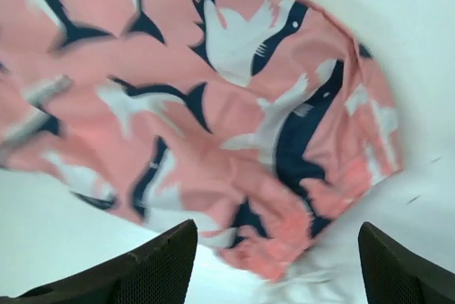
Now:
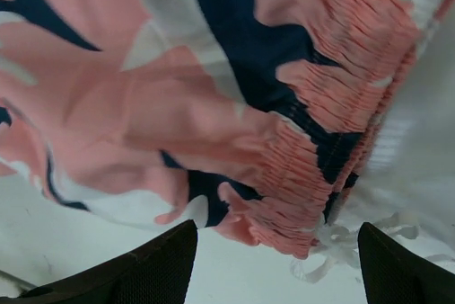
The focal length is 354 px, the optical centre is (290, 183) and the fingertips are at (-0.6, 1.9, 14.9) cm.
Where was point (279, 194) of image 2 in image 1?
[283, 238]
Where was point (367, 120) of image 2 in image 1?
[336, 215]
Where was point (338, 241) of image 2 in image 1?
[297, 276]
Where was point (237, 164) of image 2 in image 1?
[270, 215]
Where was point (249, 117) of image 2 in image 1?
[288, 194]
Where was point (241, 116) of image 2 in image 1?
[285, 193]
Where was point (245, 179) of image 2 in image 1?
[270, 225]
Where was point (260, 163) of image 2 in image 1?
[281, 219]
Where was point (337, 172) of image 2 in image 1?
[317, 234]
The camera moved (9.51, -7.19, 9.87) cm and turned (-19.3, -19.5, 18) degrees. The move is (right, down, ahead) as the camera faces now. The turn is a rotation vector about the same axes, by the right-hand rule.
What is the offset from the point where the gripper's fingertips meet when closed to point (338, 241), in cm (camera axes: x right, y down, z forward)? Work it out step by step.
Same point in image 1: (297, 276)
Lens distortion: small
Without the rotation = (297, 276) rotated by (19.3, 19.5, -18) degrees = (432, 131)
Shift in y = 131 - 241 = -110 px
Pixels from centre = 131 - 183 = -52 px
Depth = (focal length * move down - pixels from centre * move ahead) / shift = (354 * (-7.19) - (-52) * 9.87) / (-110) = (-2545.26 - (-513.24)) / (-110) = -2032.02 / (-110) = 18.5 cm
Right of the camera = (x - centre x) * depth / focal length = (338 - 290) * 18.5 / 354 = 2.5 cm
Down from the camera = (y - centre y) * depth / focal length = (241 - 183) * 18.5 / 354 = 3.0 cm
From the fingertips = (right, down, depth) - fingertips = (2.5, 3.0, 18.5) - (-0.6, 1.9, 14.9) = (3.1, 1.1, 3.6) cm
Would the fingertips close on that exact spot? no
